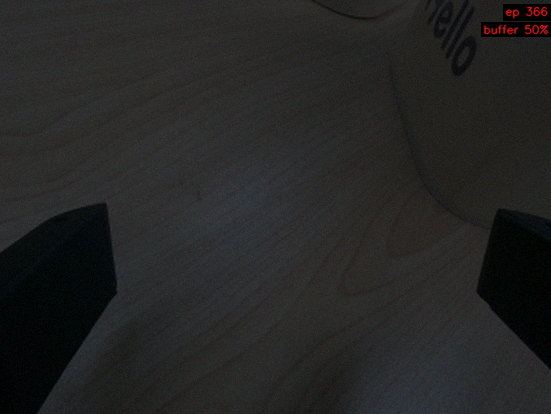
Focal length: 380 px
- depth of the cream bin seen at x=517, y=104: 144 mm
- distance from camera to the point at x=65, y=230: 69 mm
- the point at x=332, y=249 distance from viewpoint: 140 mm
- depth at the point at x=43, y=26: 177 mm
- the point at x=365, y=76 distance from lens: 223 mm
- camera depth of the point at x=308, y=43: 231 mm
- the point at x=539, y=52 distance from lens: 135 mm
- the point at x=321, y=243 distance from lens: 140 mm
